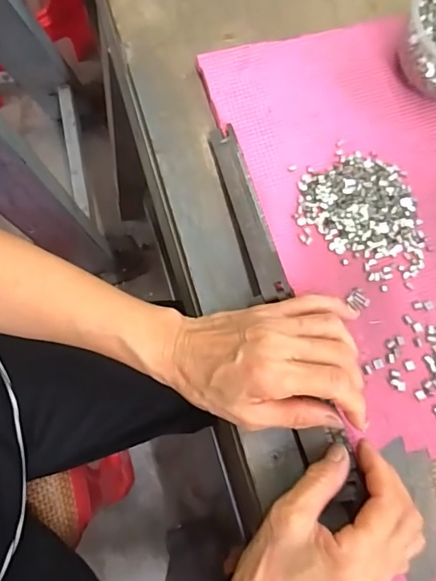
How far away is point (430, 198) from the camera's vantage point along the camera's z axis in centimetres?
40.0

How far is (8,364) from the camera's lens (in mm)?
442

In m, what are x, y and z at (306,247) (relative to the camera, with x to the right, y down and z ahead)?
(0.067, -0.035, 0.374)

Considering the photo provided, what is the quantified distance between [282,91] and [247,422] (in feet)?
0.889

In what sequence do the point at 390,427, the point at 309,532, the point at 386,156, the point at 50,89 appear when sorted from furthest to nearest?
the point at 50,89, the point at 386,156, the point at 390,427, the point at 309,532

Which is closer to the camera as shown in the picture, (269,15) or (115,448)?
(269,15)

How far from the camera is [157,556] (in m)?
0.943

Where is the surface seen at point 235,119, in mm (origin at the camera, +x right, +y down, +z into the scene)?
(13, -143, 382)

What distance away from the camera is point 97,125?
1.118 metres

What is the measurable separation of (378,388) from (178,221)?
0.644 ft

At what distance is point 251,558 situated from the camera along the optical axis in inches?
11.86

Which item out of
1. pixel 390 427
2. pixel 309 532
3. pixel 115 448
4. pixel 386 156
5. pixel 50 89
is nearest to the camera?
pixel 309 532

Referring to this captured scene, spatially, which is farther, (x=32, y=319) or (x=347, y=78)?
(x=347, y=78)

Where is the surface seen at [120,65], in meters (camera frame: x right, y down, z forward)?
(-0.087, -0.200, 0.396)

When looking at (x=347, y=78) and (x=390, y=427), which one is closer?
(x=390, y=427)

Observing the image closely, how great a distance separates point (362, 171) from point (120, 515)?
86.9 centimetres

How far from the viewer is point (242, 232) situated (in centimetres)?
36.1

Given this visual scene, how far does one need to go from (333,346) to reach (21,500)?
0.312 metres

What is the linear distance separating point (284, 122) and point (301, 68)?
5.5 centimetres

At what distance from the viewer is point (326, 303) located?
1.084 ft

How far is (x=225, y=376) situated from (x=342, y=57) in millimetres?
301

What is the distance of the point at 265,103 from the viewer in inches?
15.40

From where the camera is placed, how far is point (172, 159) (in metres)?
0.380
